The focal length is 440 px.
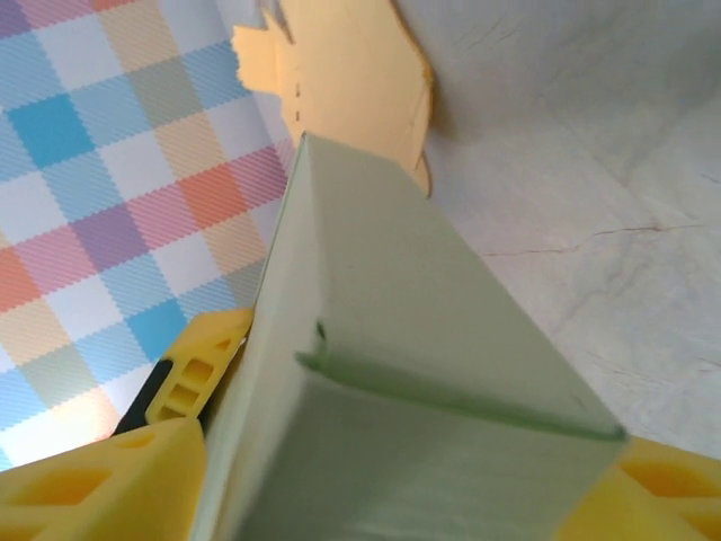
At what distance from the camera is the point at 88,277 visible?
70.3 cm

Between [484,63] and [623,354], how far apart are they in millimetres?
125

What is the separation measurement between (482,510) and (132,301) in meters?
0.773

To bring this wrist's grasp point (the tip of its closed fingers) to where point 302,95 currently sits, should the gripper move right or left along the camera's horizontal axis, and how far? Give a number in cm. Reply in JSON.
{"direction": "left", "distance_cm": 5.2}

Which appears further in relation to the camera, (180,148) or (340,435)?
(180,148)

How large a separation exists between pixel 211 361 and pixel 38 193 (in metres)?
0.653

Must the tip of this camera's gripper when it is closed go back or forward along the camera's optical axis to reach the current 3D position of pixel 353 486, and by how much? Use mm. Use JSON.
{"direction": "back", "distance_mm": 32}

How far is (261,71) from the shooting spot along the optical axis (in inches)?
18.10

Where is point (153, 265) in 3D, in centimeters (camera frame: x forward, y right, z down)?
(73.1, -33.4, -1.1)

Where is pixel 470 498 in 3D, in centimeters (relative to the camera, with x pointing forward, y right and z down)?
(6.1, 1.6, 3.1)

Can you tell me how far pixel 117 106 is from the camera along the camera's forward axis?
67.5cm

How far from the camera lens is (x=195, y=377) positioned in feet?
0.609

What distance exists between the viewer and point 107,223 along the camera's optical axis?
27.49 inches

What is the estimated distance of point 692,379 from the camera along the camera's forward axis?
145 mm

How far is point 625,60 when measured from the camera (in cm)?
11.9

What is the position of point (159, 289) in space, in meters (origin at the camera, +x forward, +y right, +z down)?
(0.741, -0.329, 0.029)

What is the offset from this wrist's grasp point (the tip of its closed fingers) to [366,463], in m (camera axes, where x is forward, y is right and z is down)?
(-0.035, 0.000, -0.010)

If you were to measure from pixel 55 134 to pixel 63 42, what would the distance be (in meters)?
0.132

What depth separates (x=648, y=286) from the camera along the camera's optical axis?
0.145 m

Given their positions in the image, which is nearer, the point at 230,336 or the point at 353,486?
the point at 353,486

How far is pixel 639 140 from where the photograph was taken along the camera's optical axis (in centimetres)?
12.6

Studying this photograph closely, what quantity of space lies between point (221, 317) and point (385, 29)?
0.166 metres

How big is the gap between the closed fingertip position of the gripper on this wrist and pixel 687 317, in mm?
113

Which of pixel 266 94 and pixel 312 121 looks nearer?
pixel 312 121

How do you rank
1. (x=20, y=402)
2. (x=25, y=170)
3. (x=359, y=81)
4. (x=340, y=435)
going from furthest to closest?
1. (x=20, y=402)
2. (x=25, y=170)
3. (x=359, y=81)
4. (x=340, y=435)

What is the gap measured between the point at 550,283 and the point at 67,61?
74.9 centimetres

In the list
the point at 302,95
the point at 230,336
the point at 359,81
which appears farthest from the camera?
the point at 302,95
